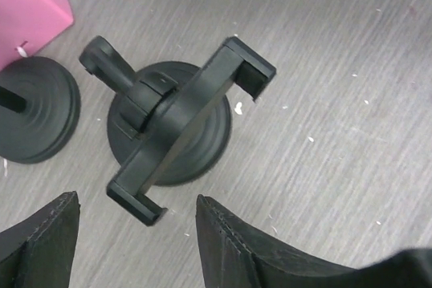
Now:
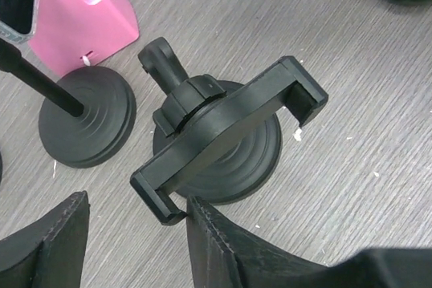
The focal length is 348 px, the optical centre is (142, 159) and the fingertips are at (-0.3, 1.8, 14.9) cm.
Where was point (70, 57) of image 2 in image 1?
[4, 50]
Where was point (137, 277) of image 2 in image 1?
[102, 263]
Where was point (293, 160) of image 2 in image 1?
[236, 134]
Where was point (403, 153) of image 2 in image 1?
[332, 117]
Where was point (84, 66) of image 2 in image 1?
[21, 58]
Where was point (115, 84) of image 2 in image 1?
[55, 74]
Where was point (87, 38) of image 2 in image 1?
[19, 29]
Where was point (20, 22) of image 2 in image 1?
out of view
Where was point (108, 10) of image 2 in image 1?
out of view
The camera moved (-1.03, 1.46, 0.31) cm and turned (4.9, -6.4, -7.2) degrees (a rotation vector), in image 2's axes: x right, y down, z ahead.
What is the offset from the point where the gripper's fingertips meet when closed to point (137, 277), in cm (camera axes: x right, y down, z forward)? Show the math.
Match in image 1: (102, 263)
Lens distortion: small
With the camera's turn undone = (102, 263) rotated by (-4.9, 6.4, 7.2) degrees = (126, 292)
Disparity in y = 292 − 277 = 15 px
Pixels from centre = 292 − 159 = 133 px
Depth = (focal length × move down − pixels from centre × move ahead) / disparity = (348 × 1.46 − 133 × 0.31) / 15 = (508.08 − 41.23) / 15 = 466.85 / 15 = 31.1 cm
Right of the camera = (x − centre x) × depth / focal length = (137 − 142) × 31.1 / 348 = -0.4 cm
Down from the camera = (y − centre y) × depth / focal length = (277 − 159) × 31.1 / 348 = 10.5 cm
From the fingertips = (right, down, depth) − fingertips = (-0.4, 10.5, 31.1) − (-0.3, 1.8, 14.9) = (-0.1, 8.7, 16.2) cm
Would the fingertips close on that exact spot? no
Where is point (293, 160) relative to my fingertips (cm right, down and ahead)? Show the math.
Match in image 1: (236, 134)
Lens distortion: small
With the camera's turn undone = (236, 134) rotated by (-4.9, 6.4, 7.2) degrees = (280, 178)
Disparity in y = 178 − 160 = 18 px
Pixels from centre = 178 − 159 = 19 px
Depth = (focal length × move down − pixels from centre × move ahead) / disparity = (348 × 1.46 − 19 × 0.31) / 18 = (508.08 − 5.89) / 18 = 502.19 / 18 = 27.9 cm
Right of the camera = (x − centre x) × depth / focal length = (293 − 142) × 27.9 / 348 = 12.1 cm
Down from the camera = (y − centre y) × depth / focal length = (160 − 159) × 27.9 / 348 = 0.1 cm
From the fingertips = (right, down, depth) − fingertips = (12.1, 0.1, 27.9) − (-0.3, 1.8, 14.9) = (12.4, -1.7, 13.0) cm
Would the fingertips close on that exact spot? no
